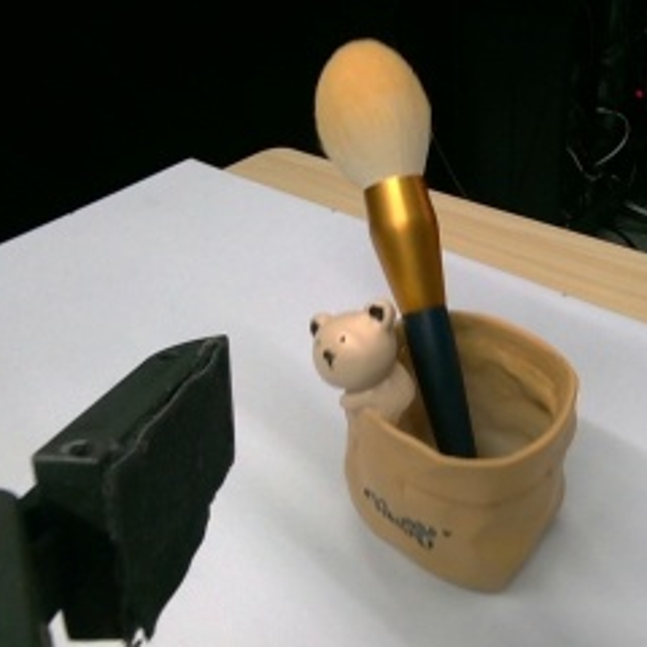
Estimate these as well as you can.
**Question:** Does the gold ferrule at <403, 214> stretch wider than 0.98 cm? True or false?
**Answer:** true

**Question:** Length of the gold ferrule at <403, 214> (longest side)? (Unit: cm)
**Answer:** 4.5

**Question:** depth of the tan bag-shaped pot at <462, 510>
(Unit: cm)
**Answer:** 18.2

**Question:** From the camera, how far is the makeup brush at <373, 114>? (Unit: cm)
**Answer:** 19.8

